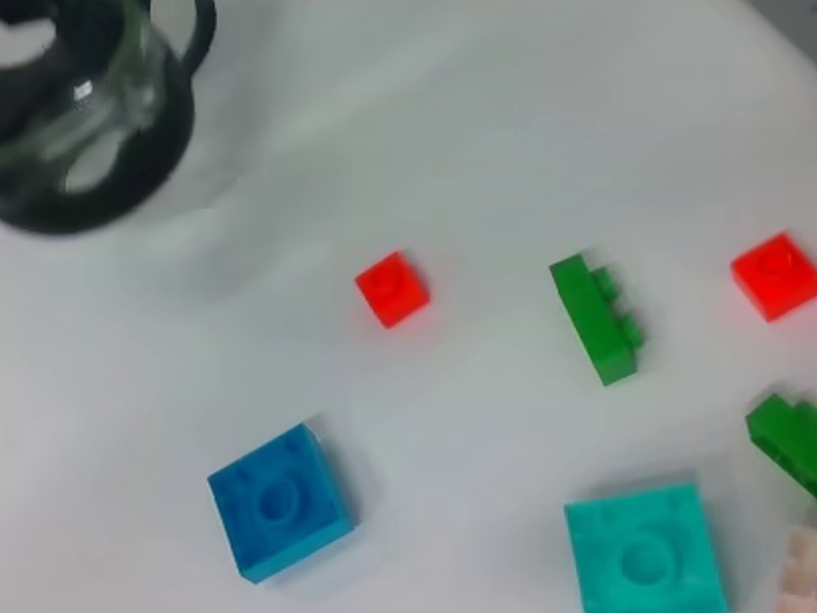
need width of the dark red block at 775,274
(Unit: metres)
0.017 meters

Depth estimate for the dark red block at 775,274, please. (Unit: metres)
0.308 meters

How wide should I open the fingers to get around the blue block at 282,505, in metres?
0.032 meters

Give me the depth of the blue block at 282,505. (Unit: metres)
0.328 meters

